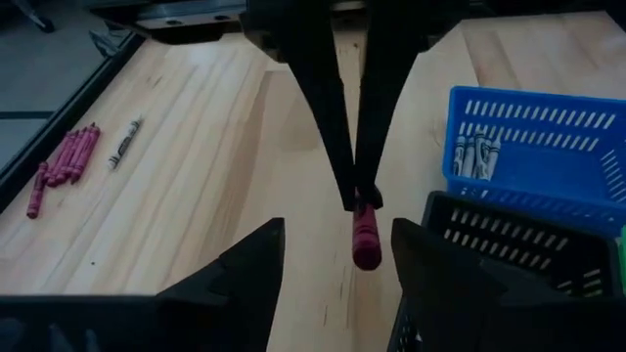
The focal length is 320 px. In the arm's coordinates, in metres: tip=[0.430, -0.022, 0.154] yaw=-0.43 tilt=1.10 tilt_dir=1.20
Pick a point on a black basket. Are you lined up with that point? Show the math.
Black basket: pixel (570, 257)
Where the gripper would land, going straight down: (344, 234)
Offset right in the picture ≈ 0.150 m
Offset up in the picture ≈ 0.045 m (as if seen from straight overhead; perspective puts the point's pixel below the landing spot)
Picture right, in the arm's axes = (cos(yaw), sin(yaw)) = (cos(-0.43), sin(-0.43)) = (0.909, -0.417)
Picture up, in the arm's axes = (-sin(yaw), cos(yaw)) = (0.417, 0.909)
Move = offset right × picture right + offset up × picture up = 0.150 × (0.909, -0.417) + 0.045 × (0.417, 0.909) = (0.155, -0.022) m
New position = tip + move = (0.430, -0.022) + (0.155, -0.022) = (0.585, -0.044) m
Distance to move = √(0.155² + (-0.022)²) = 0.157 m
Lined up (within 0.02 m)? 0.157 ≥ 0.02, so no
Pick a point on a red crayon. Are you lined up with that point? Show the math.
Red crayon: pixel (40, 185)
Where the gripper would land, going straight down: (344, 234)
Offset right in the picture ≈ -0.341 m
Offset up in the picture ≈ 0.175 m
Picture right, in the arm's axes = (cos(yaw), sin(yaw)) = (cos(-0.43), sin(-0.43)) = (0.909, -0.417)
Picture up, in the arm's axes = (-sin(yaw), cos(yaw)) = (0.417, 0.909)
Move = offset right × picture right + offset up × picture up = -0.341 × (0.909, -0.417) + 0.175 × (0.417, 0.909) = (-0.237, 0.301) m
New position = tip + move = (0.430, -0.022) + (-0.237, 0.301) = (0.193, 0.279) m
Distance to move = √((-0.237)² + 0.301²) = 0.383 m
Lined up (within 0.02 m)? 0.383 ≥ 0.02, so no
